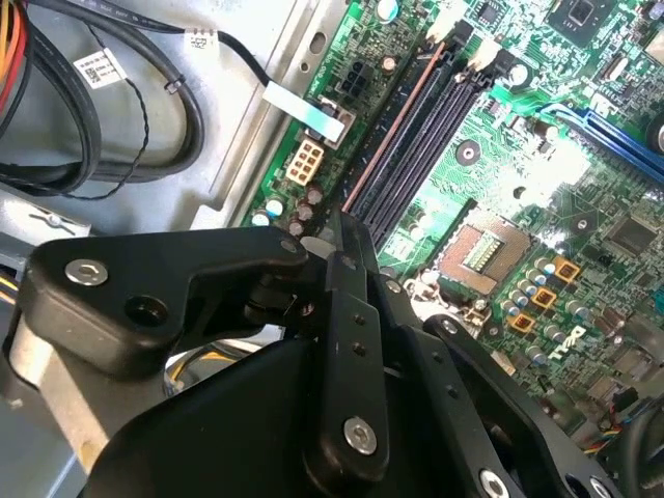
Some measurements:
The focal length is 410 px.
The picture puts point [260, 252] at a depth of 10cm.
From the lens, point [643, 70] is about 18cm away.
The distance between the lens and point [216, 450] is 6cm.
